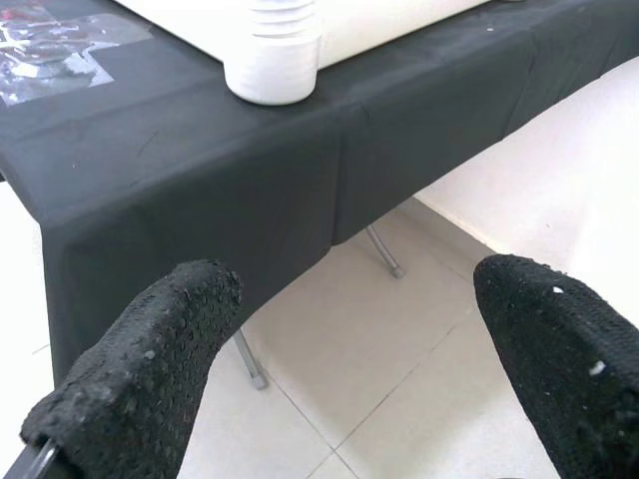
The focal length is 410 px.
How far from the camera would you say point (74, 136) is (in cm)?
21.1

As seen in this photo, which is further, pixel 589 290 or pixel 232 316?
pixel 232 316

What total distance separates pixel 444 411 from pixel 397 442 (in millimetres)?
128

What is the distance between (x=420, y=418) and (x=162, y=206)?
0.816m

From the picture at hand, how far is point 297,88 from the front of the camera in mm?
244

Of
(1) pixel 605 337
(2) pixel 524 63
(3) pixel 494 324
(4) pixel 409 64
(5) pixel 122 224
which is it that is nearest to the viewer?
(1) pixel 605 337

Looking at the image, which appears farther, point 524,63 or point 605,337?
point 524,63

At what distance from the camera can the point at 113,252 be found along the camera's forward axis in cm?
18.9

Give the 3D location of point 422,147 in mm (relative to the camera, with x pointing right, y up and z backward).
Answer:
(83, 78, -340)

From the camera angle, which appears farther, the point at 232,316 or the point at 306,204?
the point at 306,204

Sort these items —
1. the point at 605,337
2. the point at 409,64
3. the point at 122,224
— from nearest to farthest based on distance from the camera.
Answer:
1. the point at 605,337
2. the point at 122,224
3. the point at 409,64

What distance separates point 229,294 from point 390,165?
25.2 cm

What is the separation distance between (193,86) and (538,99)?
387 mm

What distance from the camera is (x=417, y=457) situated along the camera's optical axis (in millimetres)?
804

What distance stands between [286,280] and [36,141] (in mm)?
173

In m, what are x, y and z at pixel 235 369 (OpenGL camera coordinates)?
(-0.190, -0.279, -0.873)

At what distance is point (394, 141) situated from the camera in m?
0.309

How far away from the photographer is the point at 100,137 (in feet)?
0.697

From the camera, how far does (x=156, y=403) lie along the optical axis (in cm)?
6.1

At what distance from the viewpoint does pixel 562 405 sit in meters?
0.068

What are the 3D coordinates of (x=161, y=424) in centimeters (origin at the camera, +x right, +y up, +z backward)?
(-2.5, -2.9, -6.3)

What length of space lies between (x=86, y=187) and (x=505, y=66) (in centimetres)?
36.0

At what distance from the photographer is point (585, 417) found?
0.063m
